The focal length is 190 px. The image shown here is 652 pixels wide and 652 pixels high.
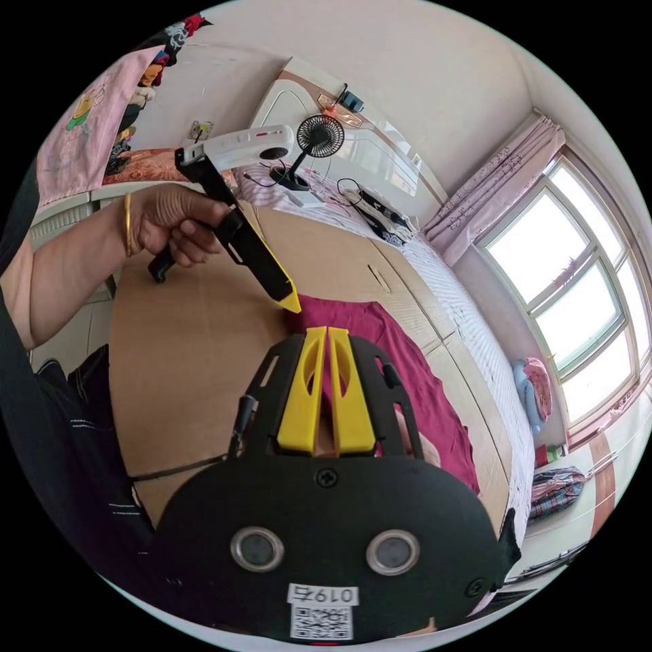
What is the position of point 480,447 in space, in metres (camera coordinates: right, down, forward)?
(0.602, 0.465, 0.518)

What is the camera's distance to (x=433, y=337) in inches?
29.31

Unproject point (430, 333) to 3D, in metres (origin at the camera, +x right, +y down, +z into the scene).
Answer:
(0.440, 0.018, 0.744)

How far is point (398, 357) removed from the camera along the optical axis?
449 millimetres

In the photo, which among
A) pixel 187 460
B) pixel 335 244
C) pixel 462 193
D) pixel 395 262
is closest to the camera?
pixel 187 460

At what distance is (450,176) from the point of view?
202.8 centimetres

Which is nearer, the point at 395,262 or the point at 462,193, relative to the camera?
the point at 395,262

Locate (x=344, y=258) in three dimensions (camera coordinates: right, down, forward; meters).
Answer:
(0.062, -0.256, 0.660)

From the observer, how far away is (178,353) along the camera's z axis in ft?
0.727

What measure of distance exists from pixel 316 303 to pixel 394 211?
1167mm

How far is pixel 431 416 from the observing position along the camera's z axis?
403 mm

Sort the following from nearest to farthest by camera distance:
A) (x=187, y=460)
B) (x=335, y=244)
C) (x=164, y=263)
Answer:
(x=187, y=460)
(x=164, y=263)
(x=335, y=244)

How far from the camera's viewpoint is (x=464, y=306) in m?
1.900

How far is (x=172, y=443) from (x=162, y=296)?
22.7cm

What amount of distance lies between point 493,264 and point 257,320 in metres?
3.968

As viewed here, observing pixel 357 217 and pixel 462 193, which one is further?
pixel 462 193

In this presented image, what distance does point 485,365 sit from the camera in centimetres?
123.7

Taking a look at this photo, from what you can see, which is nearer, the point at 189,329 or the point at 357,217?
the point at 189,329

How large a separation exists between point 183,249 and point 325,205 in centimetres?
104.3

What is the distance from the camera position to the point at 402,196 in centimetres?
209.0

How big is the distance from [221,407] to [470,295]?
12.697 ft

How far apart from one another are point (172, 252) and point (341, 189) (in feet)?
5.050

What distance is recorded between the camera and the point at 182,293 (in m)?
0.268
